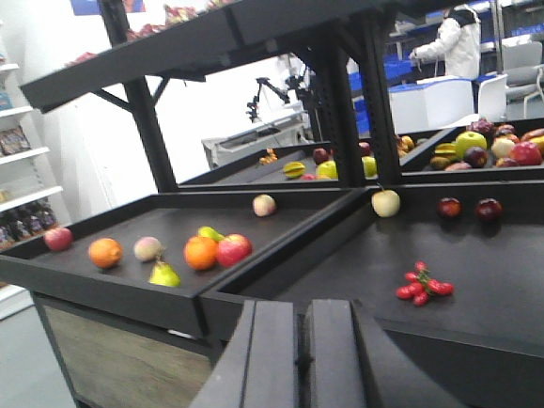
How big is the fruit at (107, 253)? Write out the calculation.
Actual size ≈ 9.6 cm
Edges: (94, 241), (117, 263)
Size in the image = √((117 - 94)² + (263 - 241)²) = 32 px
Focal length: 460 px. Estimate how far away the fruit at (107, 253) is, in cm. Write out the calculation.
Depth = focal length × actual size / size in the image = 460 × 9.6 / 32 = 138.0 cm
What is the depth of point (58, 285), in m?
1.383
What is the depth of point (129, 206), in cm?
208.9
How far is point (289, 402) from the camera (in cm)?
8.4
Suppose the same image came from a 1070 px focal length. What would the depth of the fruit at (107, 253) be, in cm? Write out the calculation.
Depth = focal length × actual size / size in the image = 1070 × 9.6 / 32 = 321.0 cm
